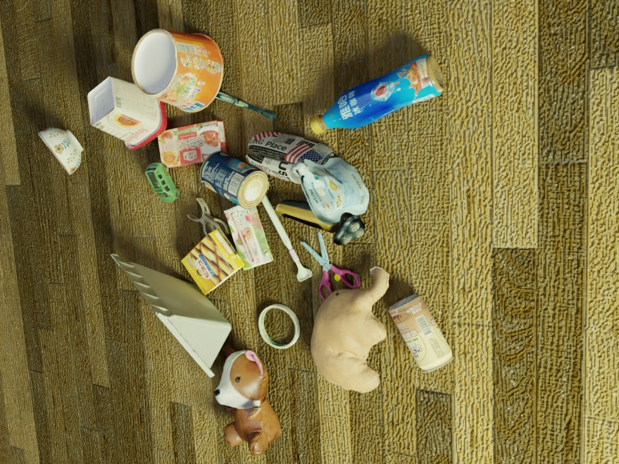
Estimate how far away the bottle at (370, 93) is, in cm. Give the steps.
Edges: (310, 125), (441, 71)
Real size: about 22.6 cm
Size in pixels = sqrt((441 - 310)^2 + (125 - 71)^2) = 142 px
Focal length: about 590 px
Distance = focal length * real size / size in pixels = 590 * 22.6 / 142 = 93.9 cm
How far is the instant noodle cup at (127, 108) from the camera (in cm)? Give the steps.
Edges: (90, 91), (159, 134)
Real size: about 16.2 cm
Size in pixels = sqrt((159 - 90)^2 + (134 - 91)^2) = 81 px
Distance = focal length * real size / size in pixels = 590 * 16.2 / 81 = 118.0 cm
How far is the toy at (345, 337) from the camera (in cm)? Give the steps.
Edges: (374, 267), (356, 391)
Real size: about 21.5 cm
Size in pixels = sqrt((374 - 356)^2 + (391 - 267)^2) = 125 px
Distance = focal length * real size / size in pixels = 590 * 21.5 / 125 = 101.5 cm
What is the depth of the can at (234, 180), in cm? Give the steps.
Edges: (202, 163), (265, 195)
Real size: about 13.0 cm
Size in pixels = sqrt((265 - 202)^2 + (195 - 163)^2) = 71 px
Distance = focal length * real size / size in pixels = 590 * 13.0 / 71 = 108.0 cm
